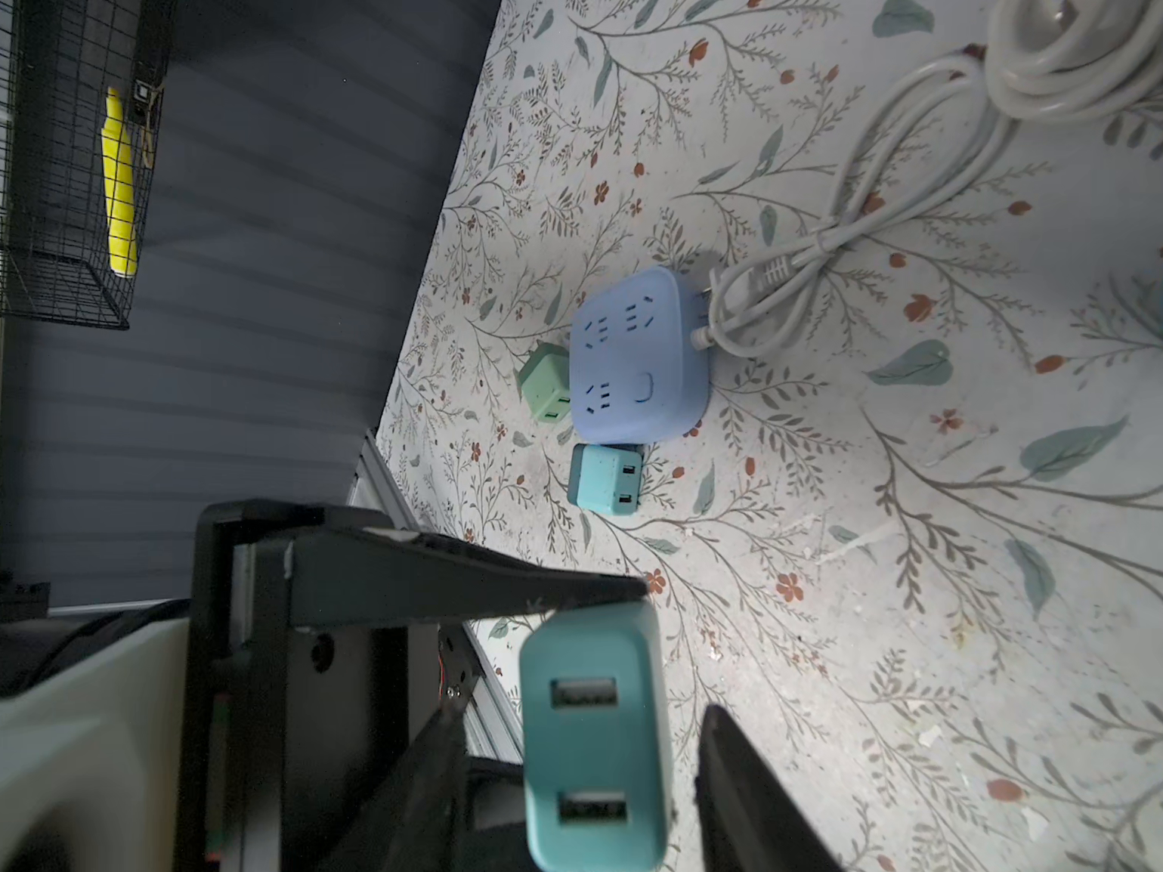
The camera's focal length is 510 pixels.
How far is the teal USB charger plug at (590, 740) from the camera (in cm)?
9.4
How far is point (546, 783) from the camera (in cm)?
9.2
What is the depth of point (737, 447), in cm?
29.1
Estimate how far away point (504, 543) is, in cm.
45.5
